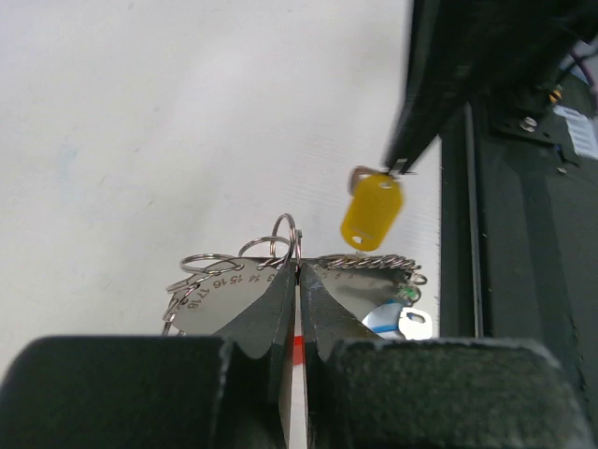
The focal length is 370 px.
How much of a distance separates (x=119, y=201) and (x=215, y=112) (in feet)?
0.383

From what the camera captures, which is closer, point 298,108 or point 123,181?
point 123,181

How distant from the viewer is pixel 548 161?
13.68 inches

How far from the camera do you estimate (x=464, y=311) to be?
266 millimetres

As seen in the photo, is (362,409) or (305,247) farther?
(305,247)

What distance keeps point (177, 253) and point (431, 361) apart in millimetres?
244

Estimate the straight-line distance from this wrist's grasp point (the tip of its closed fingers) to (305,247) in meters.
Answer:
0.122

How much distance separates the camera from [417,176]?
32.1cm

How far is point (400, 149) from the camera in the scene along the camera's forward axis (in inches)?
5.69

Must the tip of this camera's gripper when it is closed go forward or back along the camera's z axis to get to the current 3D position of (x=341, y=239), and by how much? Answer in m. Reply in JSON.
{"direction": "forward", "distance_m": 0.129}

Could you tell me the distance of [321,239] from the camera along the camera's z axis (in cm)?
27.6

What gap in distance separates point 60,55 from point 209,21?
0.493 ft

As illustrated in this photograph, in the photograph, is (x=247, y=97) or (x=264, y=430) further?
(x=247, y=97)

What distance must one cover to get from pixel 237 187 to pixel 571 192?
0.299 meters

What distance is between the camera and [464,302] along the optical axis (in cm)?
27.0

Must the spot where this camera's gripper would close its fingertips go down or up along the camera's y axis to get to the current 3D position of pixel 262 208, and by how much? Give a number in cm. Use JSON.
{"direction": "up", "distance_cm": 3.4}

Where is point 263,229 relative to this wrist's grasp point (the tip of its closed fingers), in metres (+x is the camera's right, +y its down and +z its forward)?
(-0.027, -0.018, 0.125)

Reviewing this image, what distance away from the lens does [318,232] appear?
0.916ft

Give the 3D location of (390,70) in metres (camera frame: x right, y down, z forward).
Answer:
(0.095, -0.170, 0.389)

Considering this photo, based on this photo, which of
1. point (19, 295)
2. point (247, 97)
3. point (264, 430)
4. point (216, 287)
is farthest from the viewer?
point (247, 97)

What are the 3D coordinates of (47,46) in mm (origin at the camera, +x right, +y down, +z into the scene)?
(-240, -174, 343)

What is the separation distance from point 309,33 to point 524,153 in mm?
257

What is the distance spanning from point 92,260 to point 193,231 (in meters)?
0.069

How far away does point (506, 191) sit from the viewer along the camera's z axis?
0.323 m

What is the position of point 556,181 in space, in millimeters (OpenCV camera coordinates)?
(236, -46, 335)

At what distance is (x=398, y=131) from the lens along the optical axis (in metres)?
0.142

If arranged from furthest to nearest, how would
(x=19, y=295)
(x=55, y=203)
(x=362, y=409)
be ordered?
(x=55, y=203), (x=19, y=295), (x=362, y=409)
